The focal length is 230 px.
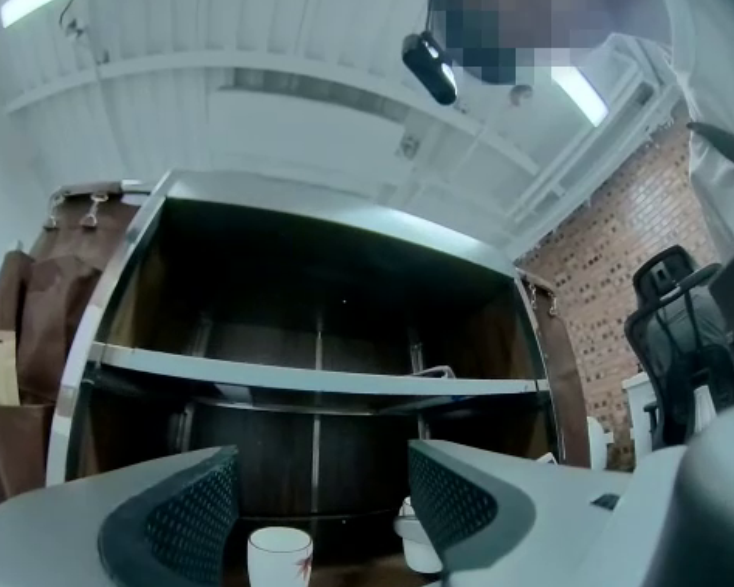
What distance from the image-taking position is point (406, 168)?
6.883 ft

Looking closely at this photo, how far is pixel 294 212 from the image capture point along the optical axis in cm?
35.1

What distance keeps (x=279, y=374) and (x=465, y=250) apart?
0.442 m

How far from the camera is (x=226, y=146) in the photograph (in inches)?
59.80

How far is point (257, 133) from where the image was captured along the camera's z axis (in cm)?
151.3

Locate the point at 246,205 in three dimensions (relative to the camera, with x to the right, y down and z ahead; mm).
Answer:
(-178, -141, 323)

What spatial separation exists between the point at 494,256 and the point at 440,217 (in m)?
2.412

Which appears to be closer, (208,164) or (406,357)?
(406,357)

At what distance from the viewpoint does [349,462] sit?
1.902ft

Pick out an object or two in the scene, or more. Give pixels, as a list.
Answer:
- handled cup [281, 566]

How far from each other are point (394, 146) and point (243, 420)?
208.5 centimetres

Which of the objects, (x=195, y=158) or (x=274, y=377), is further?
(x=195, y=158)

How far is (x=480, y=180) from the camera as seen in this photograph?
2.500m

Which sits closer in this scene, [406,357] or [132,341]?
[132,341]

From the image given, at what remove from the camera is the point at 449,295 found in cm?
59.4

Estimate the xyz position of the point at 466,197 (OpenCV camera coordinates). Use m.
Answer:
(1.102, -1.061, 2.497)

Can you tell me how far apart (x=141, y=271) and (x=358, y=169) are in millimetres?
1991

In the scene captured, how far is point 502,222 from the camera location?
2.862 metres
